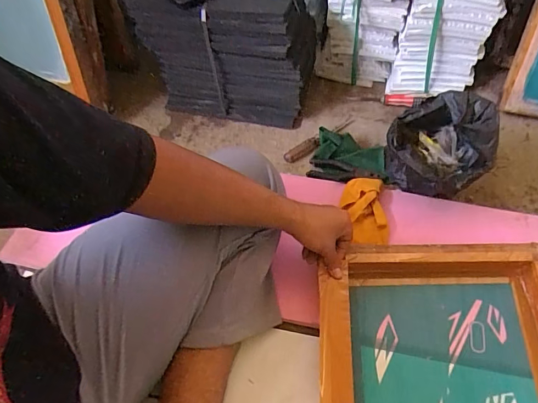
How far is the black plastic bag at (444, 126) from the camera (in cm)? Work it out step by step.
Edge pixels: (386, 144), (498, 144)
True size: about 20.1 cm
Size in pixels = 498 - 386 = 112 px
Focal length: about 400 px
Depth = focal length * true size / size in pixels = 400 * 20.1 / 112 = 71.8 cm
